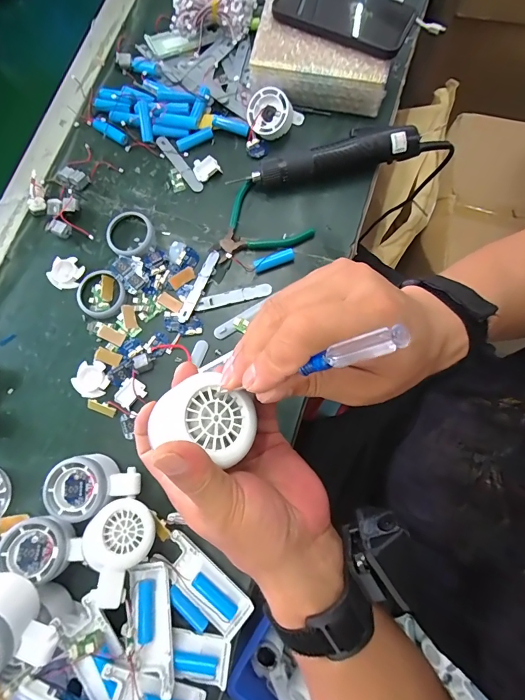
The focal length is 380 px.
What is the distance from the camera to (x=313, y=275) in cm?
22.4

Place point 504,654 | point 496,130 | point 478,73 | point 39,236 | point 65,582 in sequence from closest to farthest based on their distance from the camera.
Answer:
point 504,654
point 65,582
point 39,236
point 496,130
point 478,73

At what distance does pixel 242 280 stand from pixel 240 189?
4.63 inches

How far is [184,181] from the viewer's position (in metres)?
0.48

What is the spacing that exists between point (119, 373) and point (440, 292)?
1.110 ft

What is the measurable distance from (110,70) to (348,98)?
325 millimetres

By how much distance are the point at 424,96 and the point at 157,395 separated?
1305mm

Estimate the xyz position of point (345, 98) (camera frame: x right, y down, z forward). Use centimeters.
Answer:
(10.4, -31.7, 46.5)

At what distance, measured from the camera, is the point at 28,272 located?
45.7 cm

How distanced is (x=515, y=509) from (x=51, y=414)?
0.44 metres

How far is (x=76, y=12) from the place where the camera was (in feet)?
2.03

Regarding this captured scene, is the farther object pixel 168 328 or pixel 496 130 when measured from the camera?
pixel 496 130

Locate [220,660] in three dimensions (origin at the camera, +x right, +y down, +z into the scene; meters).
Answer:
(-0.041, 0.295, 0.379)

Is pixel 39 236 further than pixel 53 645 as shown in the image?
Yes

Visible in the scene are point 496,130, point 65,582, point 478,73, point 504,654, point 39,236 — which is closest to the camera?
point 504,654

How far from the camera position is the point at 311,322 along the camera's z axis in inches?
7.01

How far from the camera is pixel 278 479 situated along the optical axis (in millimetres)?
265

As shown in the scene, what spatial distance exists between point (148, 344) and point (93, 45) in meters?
0.43

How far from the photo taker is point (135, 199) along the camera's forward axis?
475mm

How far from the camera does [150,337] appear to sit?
0.44 m

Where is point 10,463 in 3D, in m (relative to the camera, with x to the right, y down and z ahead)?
(-0.282, 0.125, 0.423)

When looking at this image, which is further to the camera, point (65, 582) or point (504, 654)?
point (65, 582)

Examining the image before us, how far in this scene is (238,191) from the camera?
46.9 cm
